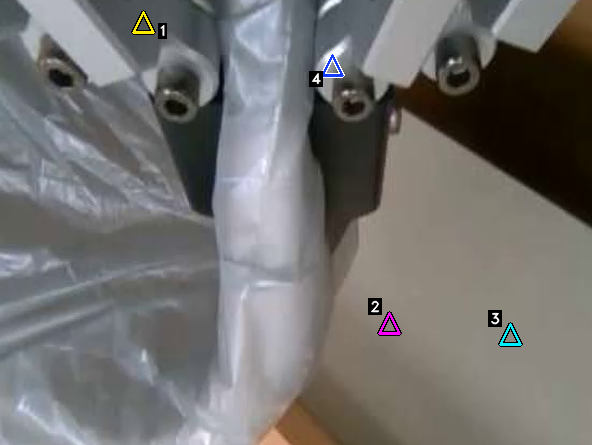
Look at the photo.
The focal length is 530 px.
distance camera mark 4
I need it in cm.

9.5

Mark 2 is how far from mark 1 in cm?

17.1

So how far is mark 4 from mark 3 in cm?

16.3

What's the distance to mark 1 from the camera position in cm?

8.8

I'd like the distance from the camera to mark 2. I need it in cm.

23.3

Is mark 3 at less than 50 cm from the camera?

yes

